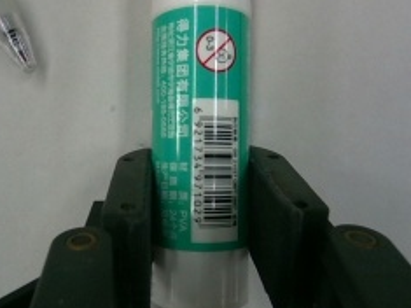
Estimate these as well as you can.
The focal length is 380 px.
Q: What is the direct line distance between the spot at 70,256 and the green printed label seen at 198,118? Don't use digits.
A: four centimetres
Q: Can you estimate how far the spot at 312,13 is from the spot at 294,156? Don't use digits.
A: four centimetres
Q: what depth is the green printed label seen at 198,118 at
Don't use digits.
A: eight centimetres
